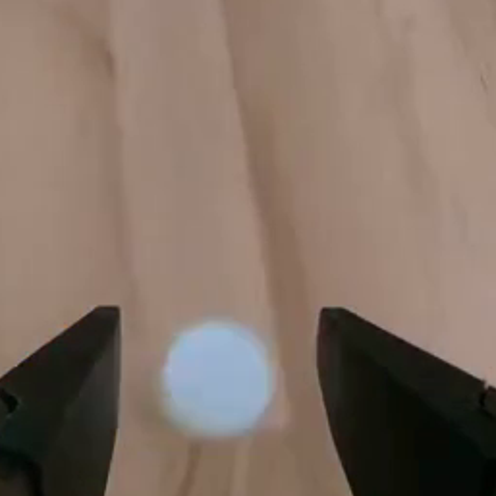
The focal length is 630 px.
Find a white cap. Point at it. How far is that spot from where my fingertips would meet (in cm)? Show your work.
Where the fingertips would meet: pixel (227, 329), depth ≈ 10.9 cm
White cap: pixel (220, 377), depth ≈ 14.9 cm
Ahead = object depth - fingertip depth = 14.9 - 10.9 = 4.0 cm
Right of the fingertips ≈ 0.2 cm
Down from the fingertips ≈ 1.8 cm
Distance = √(ahead² + right² + down²) = √(4.0² + 0.2² + 1.8²) = 4.4 cm
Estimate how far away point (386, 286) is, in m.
0.232
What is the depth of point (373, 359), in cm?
8.4
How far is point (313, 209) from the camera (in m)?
0.238
